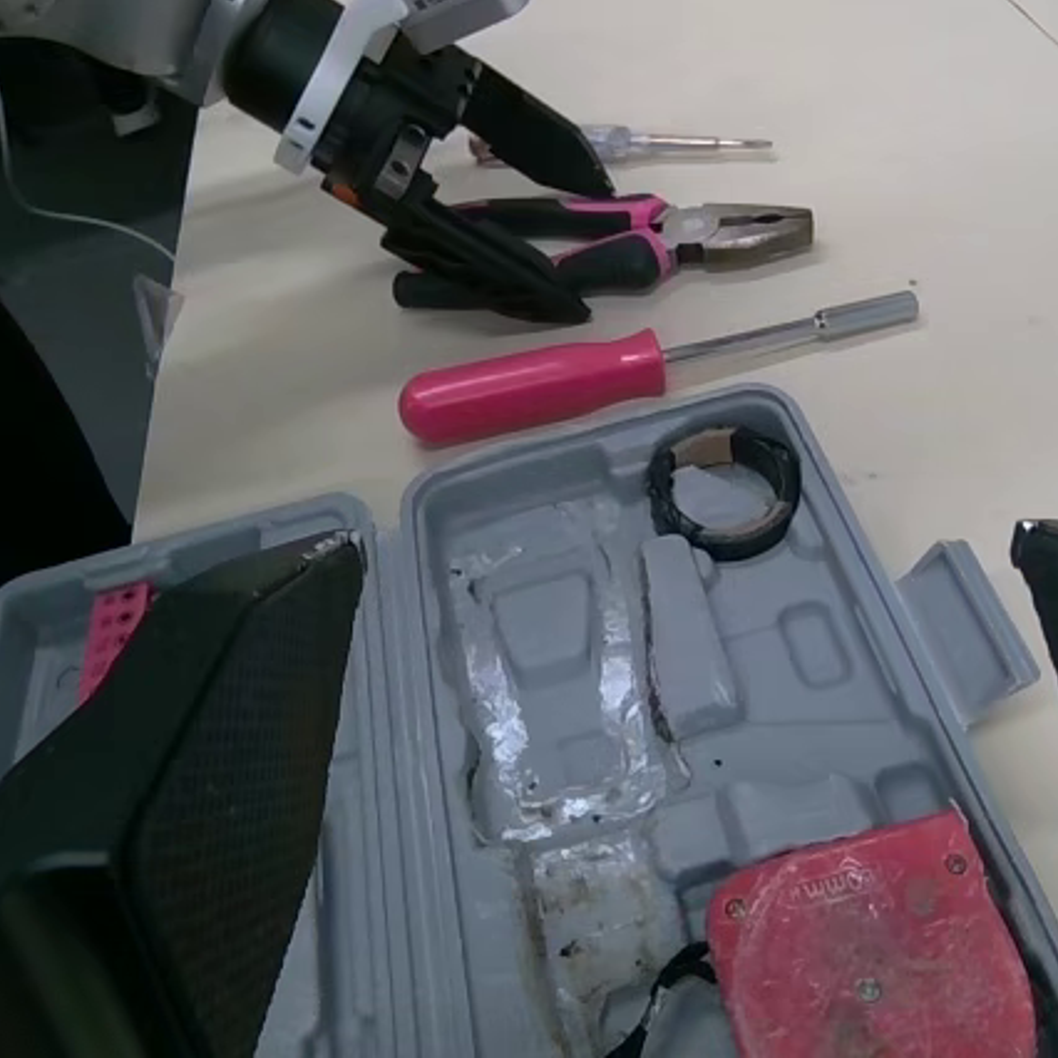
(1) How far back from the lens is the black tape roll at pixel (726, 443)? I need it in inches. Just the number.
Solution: 11.6
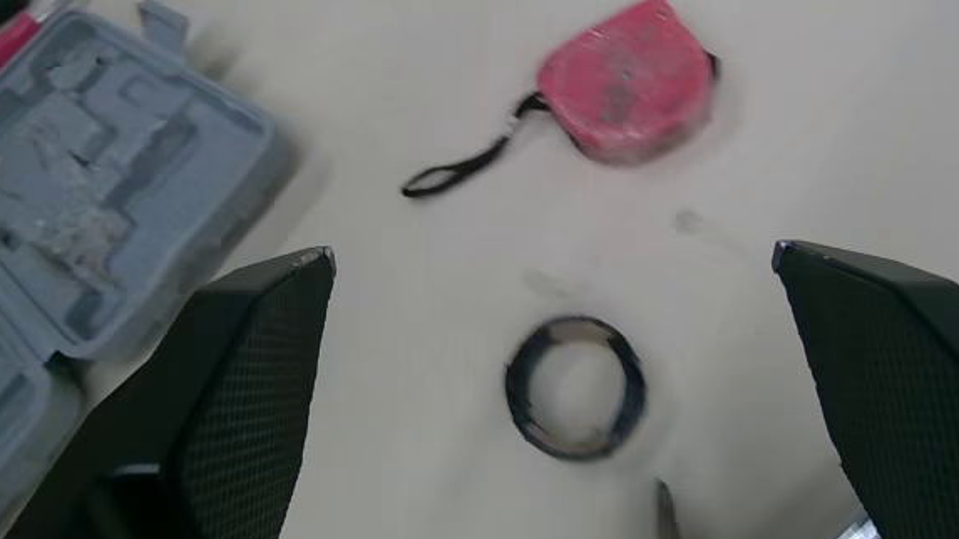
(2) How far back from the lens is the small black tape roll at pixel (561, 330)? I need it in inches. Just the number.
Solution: 8.4
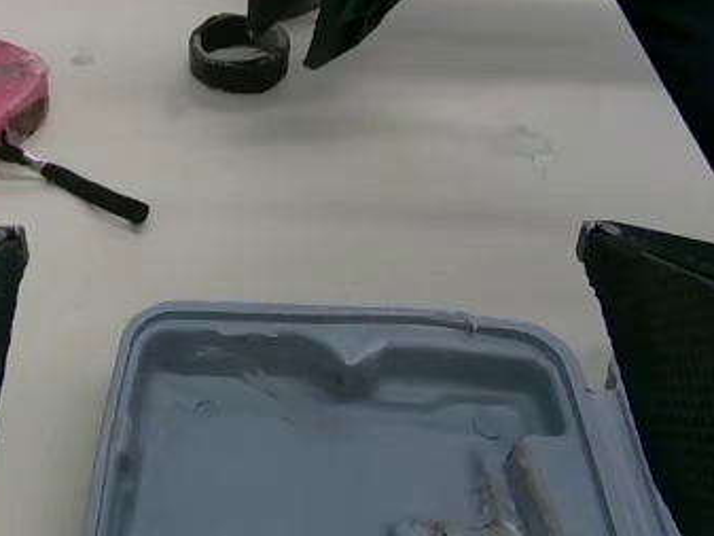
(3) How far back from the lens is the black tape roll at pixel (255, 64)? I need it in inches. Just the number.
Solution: 13.3
